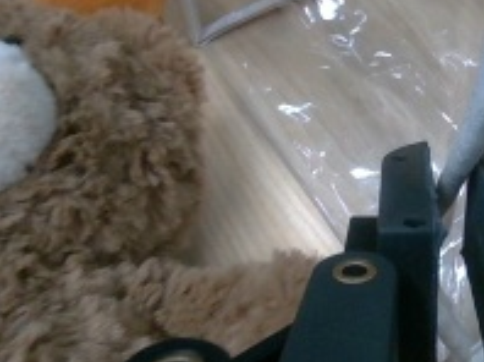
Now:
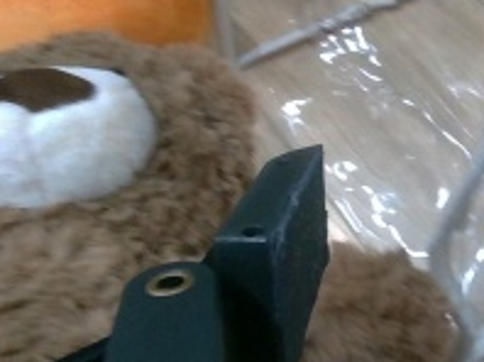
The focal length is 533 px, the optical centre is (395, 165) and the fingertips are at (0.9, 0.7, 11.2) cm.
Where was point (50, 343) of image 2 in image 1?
out of view
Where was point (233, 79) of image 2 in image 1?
[176, 50]
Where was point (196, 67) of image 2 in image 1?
[130, 36]
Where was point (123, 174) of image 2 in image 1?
[7, 169]
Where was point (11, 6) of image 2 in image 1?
out of view
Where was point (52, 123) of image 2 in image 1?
out of view
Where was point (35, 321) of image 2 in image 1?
out of view
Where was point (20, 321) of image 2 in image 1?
out of view
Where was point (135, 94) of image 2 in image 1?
[27, 68]
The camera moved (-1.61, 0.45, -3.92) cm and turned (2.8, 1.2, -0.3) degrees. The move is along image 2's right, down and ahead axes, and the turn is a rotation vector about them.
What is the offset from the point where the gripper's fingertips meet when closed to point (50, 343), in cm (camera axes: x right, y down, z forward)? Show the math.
Same point in image 1: out of view, so can't triangulate
Depth by eye ≈ 13.7 cm
Right of the camera = (x − centre x) × depth ÷ focal length = (50 − 395) × 13.7 ÷ 533 = -8.9 cm
Down from the camera = (y − centre y) × depth ÷ focal length = (343 − 165) × 13.7 ÷ 533 = 4.6 cm
From the fingertips = (right, down, depth) − fingertips = (-8.9, 4.6, 13.7) − (0.9, 0.7, 11.2) = (-9.8, 3.9, 2.5) cm
If I closed now, would that point be between the fingertips? no
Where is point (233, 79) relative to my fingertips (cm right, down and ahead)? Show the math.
Same point in image 1: (176, 50)
Lens distortion: small
With the camera's turn undone = (176, 50) rotated by (-2.8, -1.2, 0.3) degrees = (166, 75)
Shift in x = 166 − 233 = -67 px
Pixels from centre = 166 − 395 = -229 px
Depth = (focal length × move right − pixels from centre × move ahead) ÷ shift = (533 × (-1.61) − (-229) × (-3.92)) ÷ (-67) = (-858.13 − 897.68) ÷ (-67) = -1755.81 ÷ (-67) = 26.2 cm
Right of the camera = (x − centre x) × depth ÷ focal length = (233 − 395) × 26.2 ÷ 533 = -8.0 cm
Down from the camera = (y − centre y) × depth ÷ focal length = (79 − 165) × 26.2 ÷ 533 = -4.2 cm
From the fingertips = (right, down, depth) − fingertips = (-8.0, -4.2, 26.2) − (0.9, 0.7, 11.2) = (-8.9, -4.9, 15.0) cm
If I closed now, would that point be between the fingertips? no
